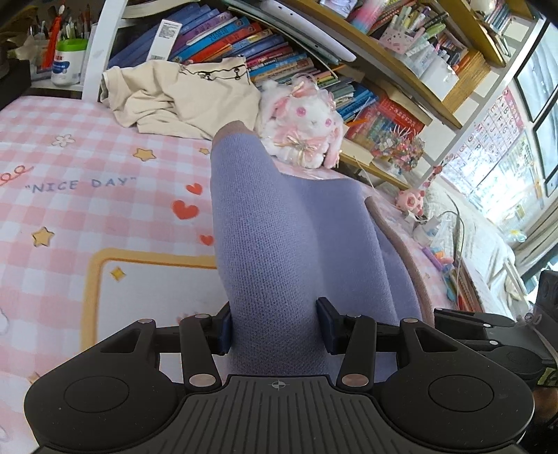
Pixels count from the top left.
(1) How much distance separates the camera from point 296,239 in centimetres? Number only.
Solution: 14.7
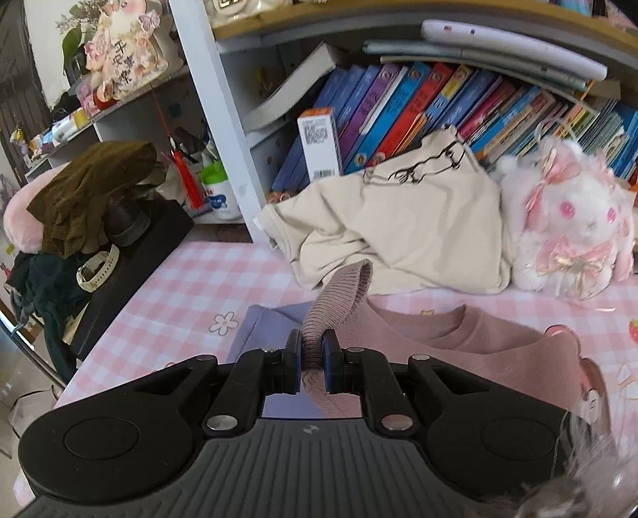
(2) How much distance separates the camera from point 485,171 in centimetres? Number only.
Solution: 31.5
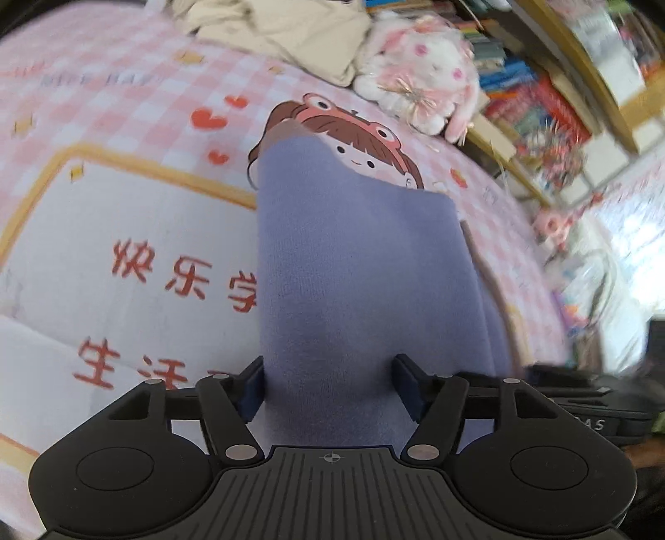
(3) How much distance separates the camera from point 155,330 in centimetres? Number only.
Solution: 14.8
